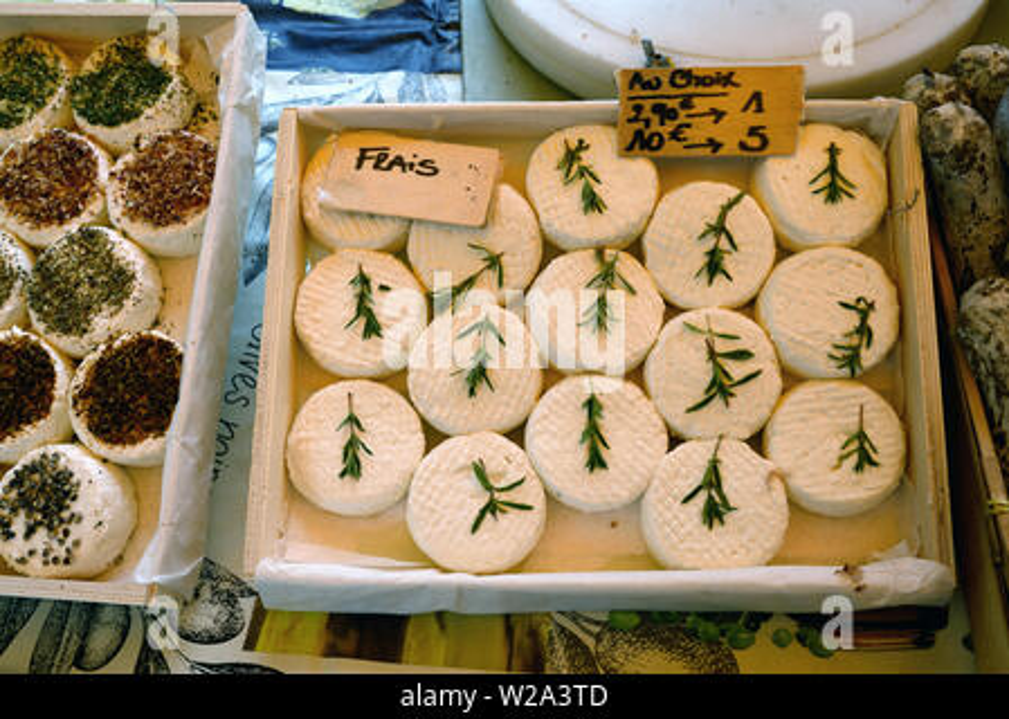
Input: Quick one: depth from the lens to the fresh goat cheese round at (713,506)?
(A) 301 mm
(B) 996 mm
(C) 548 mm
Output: (C) 548 mm
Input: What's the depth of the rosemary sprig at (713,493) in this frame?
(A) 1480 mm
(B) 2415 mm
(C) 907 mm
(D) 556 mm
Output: (D) 556 mm
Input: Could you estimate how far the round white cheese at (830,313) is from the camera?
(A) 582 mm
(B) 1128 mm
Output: (A) 582 mm
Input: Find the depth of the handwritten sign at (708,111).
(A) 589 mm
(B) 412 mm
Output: (A) 589 mm
